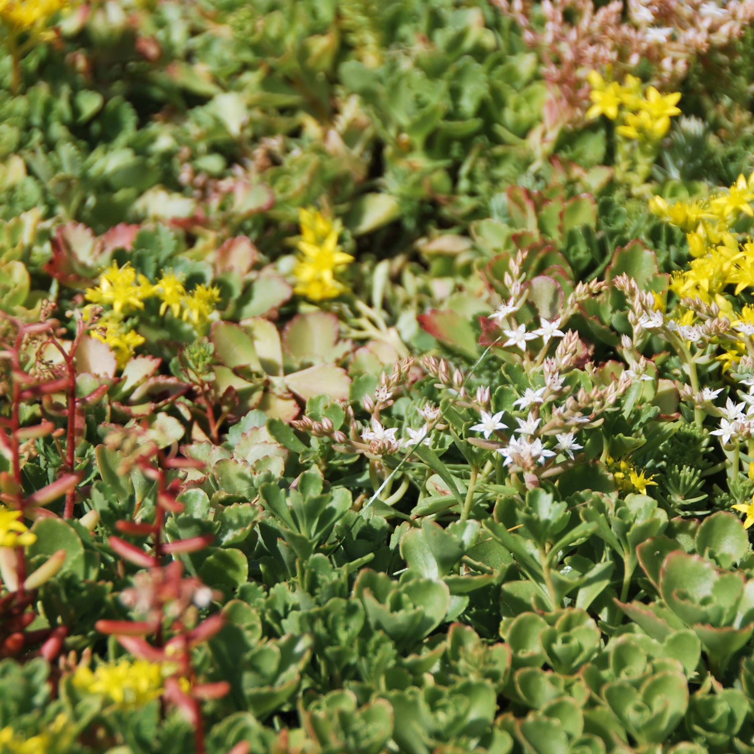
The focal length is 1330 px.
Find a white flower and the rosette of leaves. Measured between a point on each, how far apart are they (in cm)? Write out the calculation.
White flower: at (523, 452), depth ~ 35.9 cm
Rosette of leaves: at (703, 589), depth ~ 34.5 cm
Gap across the image ~ 5.8 cm
Depth gap = 35.9 - 34.5 = 1.4 cm
Straight-line distance = sqrt(gap across the image**2 + depth gap**2) = sqrt(5.8**2 + 1.4**2) = 6.0 cm
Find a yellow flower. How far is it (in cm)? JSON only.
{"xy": [319, 258], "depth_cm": 49.6}
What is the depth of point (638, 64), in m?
0.516
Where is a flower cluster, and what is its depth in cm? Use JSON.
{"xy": [132, 299], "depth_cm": 43.9}
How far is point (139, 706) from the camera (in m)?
0.304
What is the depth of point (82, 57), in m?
0.559
